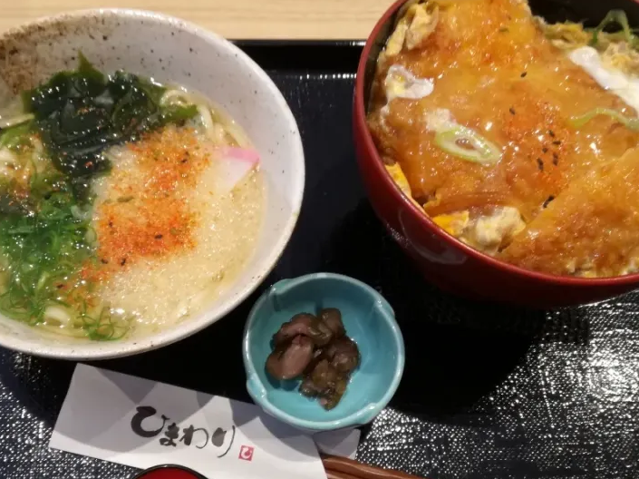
**How broad is the small teal dish?**
Around 7.2cm, I'd say.

